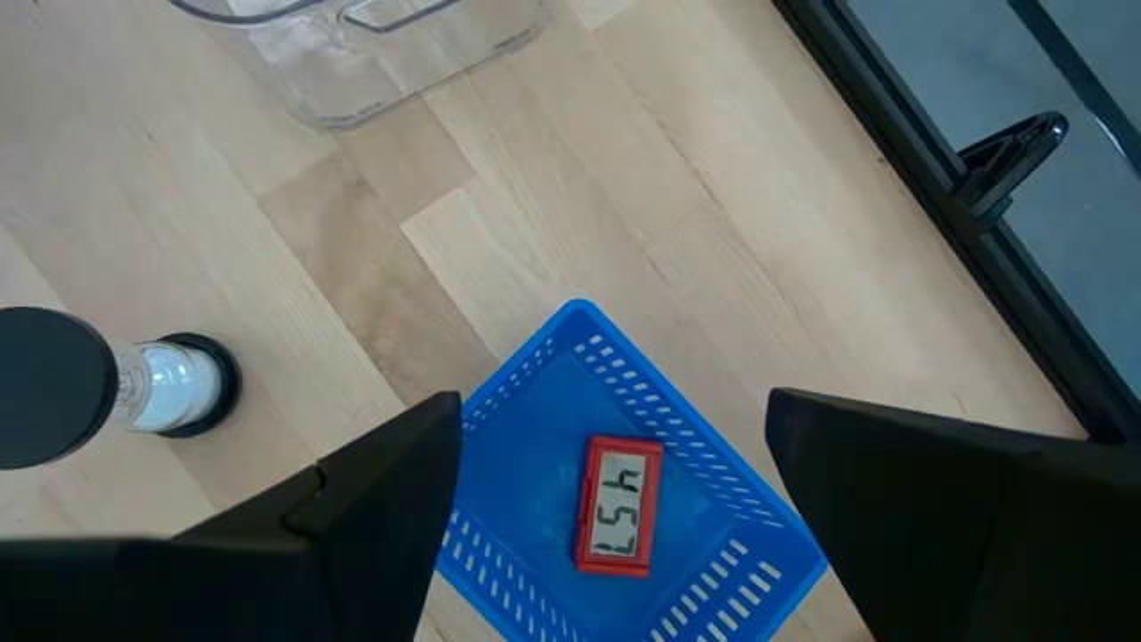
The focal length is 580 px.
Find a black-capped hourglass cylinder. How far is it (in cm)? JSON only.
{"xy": [84, 382], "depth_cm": 16.8}
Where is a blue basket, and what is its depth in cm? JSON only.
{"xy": [576, 389], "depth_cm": 28.5}
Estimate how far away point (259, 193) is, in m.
0.27
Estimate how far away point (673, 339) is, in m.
0.30
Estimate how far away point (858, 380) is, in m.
0.31
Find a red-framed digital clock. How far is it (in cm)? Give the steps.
Location: (624, 460)
Opposite edges: (610, 572), (625, 440)
Size in the image = √((625 − 610)² + (572 − 440)²) = 133 px
Real size ≈ 6.0 cm
Distance from the camera = focal length × real size / size in the image = 580 × 6.0 / 133 = 26.2 cm
